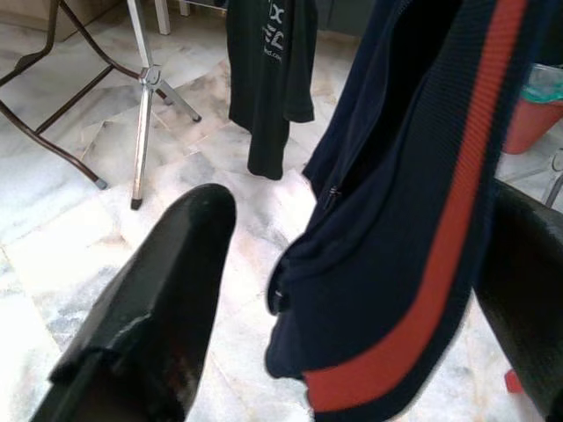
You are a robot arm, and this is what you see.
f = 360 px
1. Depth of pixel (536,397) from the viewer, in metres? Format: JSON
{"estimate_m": 0.071}
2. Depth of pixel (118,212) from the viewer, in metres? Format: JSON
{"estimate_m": 1.005}
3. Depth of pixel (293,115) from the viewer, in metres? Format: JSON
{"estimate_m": 0.760}
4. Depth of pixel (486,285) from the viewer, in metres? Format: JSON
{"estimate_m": 0.079}
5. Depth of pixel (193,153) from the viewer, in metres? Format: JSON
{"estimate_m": 1.181}
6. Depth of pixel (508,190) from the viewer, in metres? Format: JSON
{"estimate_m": 0.078}
